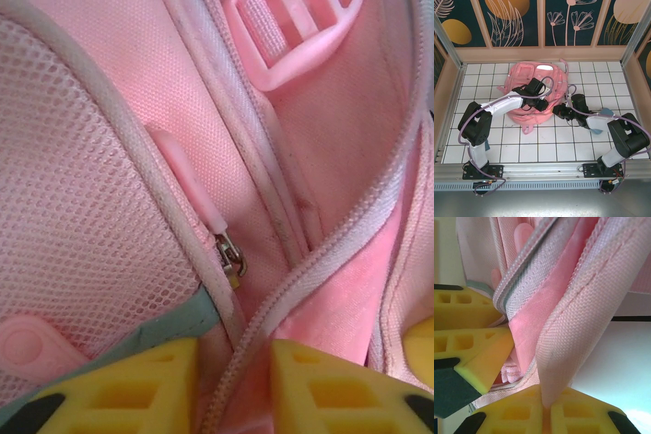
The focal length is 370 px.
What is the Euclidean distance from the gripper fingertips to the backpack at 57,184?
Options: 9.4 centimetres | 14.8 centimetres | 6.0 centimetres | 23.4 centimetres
6.0 centimetres
